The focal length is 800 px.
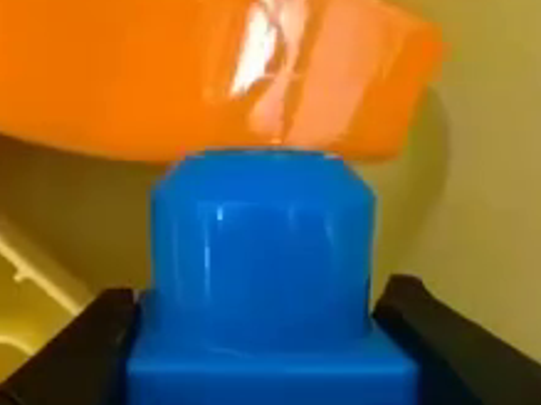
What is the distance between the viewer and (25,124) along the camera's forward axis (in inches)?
3.90

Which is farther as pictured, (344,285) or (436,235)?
(436,235)

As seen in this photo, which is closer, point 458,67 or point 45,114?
point 45,114

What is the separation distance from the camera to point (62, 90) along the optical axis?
10.0 centimetres

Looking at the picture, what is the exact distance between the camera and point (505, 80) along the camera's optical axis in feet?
0.501

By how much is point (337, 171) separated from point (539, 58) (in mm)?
78

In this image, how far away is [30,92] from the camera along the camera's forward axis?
3.88 inches

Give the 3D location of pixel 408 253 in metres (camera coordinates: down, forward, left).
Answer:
(0.009, 0.152, -0.025)

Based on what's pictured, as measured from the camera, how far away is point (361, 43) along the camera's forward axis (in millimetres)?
110

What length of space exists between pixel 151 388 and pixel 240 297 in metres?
0.013

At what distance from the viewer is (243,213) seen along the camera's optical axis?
0.085 metres

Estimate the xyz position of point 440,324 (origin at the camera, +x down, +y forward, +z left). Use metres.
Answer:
(0.014, 0.093, -0.019)

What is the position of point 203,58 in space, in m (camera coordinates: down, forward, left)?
(-0.019, 0.105, 0.009)

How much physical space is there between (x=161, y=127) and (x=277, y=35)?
0.065 ft

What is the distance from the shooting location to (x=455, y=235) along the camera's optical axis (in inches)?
6.07

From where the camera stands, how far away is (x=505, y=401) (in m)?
0.074

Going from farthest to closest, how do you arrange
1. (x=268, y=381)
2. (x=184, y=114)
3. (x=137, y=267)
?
(x=137, y=267), (x=184, y=114), (x=268, y=381)

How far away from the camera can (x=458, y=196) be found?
153mm

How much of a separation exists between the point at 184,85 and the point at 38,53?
0.019 metres

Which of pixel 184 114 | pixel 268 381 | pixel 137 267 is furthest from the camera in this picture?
pixel 137 267

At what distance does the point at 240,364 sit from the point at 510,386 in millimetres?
25

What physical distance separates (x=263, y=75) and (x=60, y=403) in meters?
0.054
